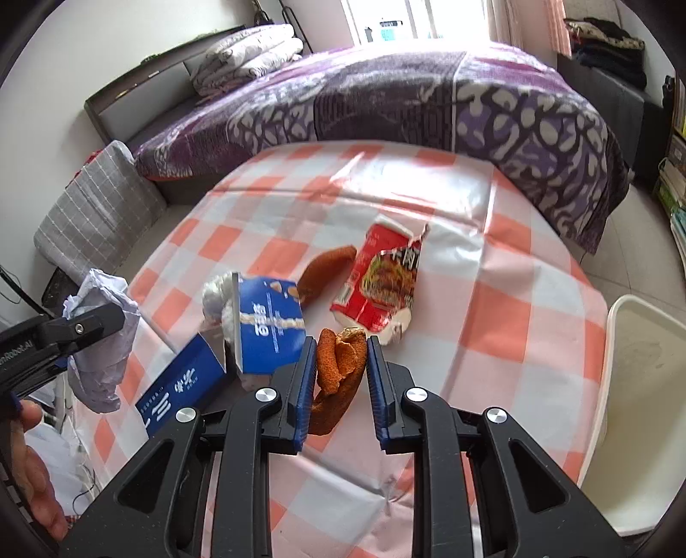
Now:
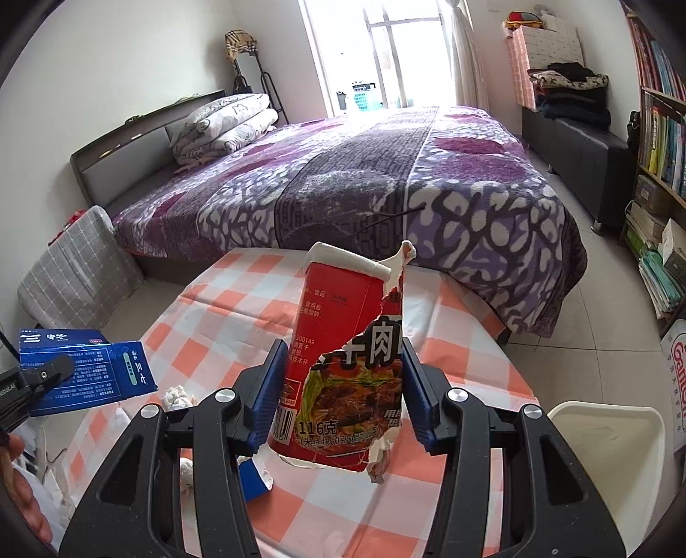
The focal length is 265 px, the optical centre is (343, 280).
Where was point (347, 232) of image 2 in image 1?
[393, 120]
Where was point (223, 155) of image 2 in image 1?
[247, 81]
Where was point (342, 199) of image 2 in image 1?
[388, 90]
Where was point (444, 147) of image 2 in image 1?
[485, 62]
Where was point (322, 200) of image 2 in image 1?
[366, 91]
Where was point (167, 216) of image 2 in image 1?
[193, 132]
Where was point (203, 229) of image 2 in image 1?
[234, 135]
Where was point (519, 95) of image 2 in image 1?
[555, 41]
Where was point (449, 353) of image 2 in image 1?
[512, 228]
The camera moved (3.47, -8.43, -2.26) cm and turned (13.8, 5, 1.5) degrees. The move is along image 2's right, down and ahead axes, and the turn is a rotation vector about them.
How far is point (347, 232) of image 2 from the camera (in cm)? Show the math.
In image 1: (393, 120)
Lens distortion: too large to triangulate
Depth ≈ 45.6 cm
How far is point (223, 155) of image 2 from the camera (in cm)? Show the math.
In image 1: (247, 81)
Lens distortion: too large to triangulate
Depth ≈ 139.7 cm
